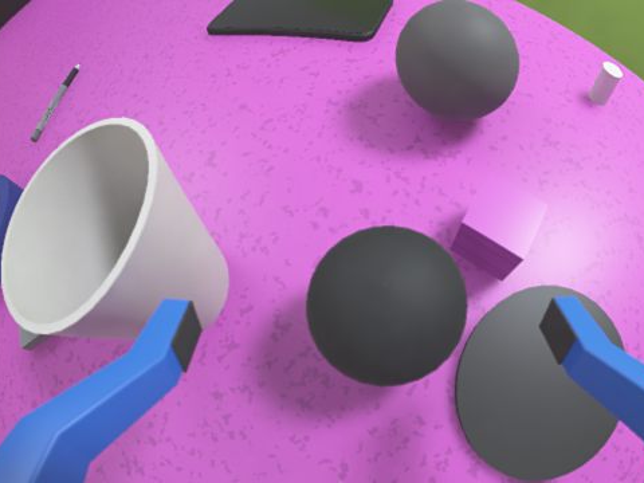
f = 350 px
From the viewpoint of this photo, the coaster located at x=529, y=392 is 11.8 cm away.
Relative to the camera, the cup located at x=93, y=232 sits at a depth of 14.1 cm.
Seen from the camera, the point at x=340, y=208 lies at a depth of 17.1 cm.
In camera coordinates, the cap located at x=605, y=83 has a depth of 15.5 cm.
From the coaster located at x=529, y=392 to the point at x=360, y=28 it is 24.5 cm.
